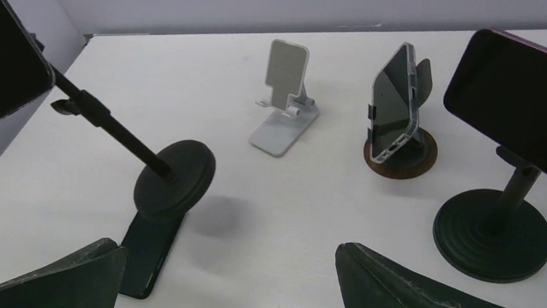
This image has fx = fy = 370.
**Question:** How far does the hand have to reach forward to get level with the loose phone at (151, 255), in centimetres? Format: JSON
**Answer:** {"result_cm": 18.9}

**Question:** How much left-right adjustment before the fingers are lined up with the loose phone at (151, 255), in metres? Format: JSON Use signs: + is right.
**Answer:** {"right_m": -0.114}

